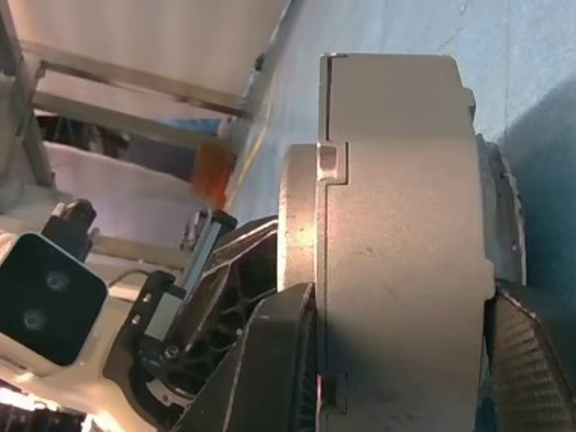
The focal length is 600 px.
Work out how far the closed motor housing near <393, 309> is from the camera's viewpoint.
Looks like 9.1 centimetres.
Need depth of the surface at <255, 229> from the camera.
Looks like 15.9 centimetres.
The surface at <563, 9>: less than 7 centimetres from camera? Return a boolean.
False
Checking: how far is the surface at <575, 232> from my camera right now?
It's 12.7 centimetres away.
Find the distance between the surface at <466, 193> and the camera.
9.3 centimetres or so.
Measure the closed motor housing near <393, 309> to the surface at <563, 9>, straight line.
That's roughly 10.8 centimetres.
